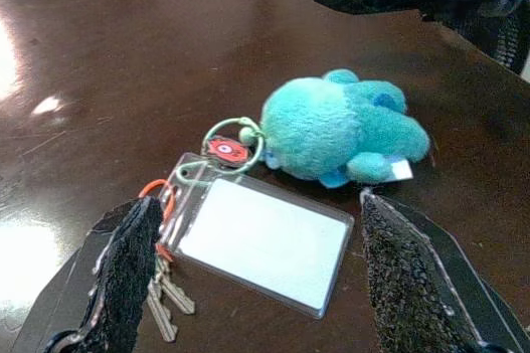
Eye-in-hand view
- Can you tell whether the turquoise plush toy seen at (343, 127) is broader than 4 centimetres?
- yep
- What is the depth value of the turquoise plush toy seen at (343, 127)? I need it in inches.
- 8.7 inches
